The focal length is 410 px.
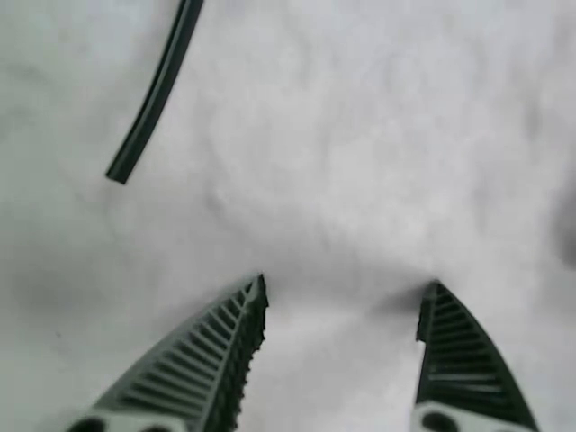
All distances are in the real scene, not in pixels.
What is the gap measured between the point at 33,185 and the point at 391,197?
107 millimetres

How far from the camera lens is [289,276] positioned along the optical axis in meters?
0.127

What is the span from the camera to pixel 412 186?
0.117 metres

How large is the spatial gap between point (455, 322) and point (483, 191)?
39 millimetres

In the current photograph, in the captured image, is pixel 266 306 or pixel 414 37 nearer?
pixel 414 37

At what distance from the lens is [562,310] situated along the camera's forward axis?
0.409 feet

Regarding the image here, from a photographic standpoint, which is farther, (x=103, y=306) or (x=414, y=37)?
(x=103, y=306)

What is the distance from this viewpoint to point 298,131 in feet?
0.374

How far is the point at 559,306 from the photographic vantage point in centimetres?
12.4

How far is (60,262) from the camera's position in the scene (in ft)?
0.427

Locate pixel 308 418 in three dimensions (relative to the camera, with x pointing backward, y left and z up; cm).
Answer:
(-14.2, -0.7, -7.0)

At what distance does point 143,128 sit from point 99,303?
6.0 centimetres

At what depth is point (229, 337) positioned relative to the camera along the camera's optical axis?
0.102 m

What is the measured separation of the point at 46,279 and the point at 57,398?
0.047m

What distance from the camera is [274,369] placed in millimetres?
137

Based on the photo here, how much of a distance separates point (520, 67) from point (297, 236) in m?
0.075

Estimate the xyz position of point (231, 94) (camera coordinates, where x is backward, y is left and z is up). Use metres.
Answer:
(-0.112, 0.015, 0.034)

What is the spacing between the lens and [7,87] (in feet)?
0.376

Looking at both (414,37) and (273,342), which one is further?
(273,342)

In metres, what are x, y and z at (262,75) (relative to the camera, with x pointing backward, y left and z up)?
(-0.110, 0.007, 0.038)

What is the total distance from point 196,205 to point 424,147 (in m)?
0.068
